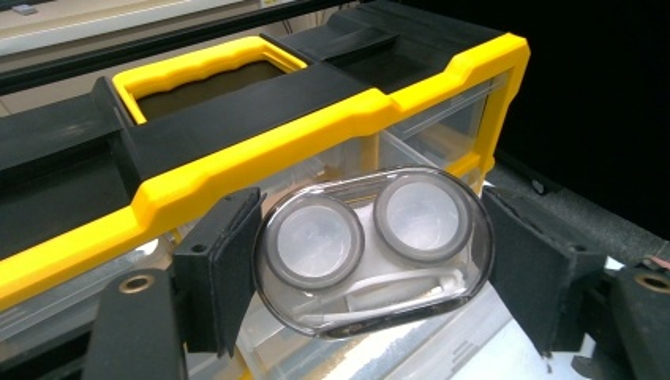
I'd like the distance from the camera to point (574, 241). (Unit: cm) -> About 6.8 cm from the camera.
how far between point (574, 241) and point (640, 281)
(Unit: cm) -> Somewhere around 1.2 cm.
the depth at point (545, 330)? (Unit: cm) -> 7.1 cm from the camera.
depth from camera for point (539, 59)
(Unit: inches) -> Somewhere near 42.8 in.
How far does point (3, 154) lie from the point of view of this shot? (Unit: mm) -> Estimated at 164 mm.
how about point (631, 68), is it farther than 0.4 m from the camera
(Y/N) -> Y.
